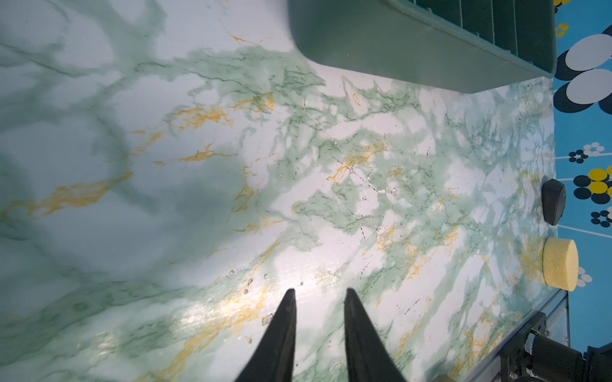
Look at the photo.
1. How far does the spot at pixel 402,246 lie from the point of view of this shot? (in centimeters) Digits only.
22.6
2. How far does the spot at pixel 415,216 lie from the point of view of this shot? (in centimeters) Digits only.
23.9
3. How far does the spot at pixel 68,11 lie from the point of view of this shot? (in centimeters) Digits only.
10.2
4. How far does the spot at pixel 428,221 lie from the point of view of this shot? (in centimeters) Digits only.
25.1
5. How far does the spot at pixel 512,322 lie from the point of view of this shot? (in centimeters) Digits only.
37.2
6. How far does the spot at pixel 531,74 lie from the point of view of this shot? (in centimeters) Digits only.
22.8
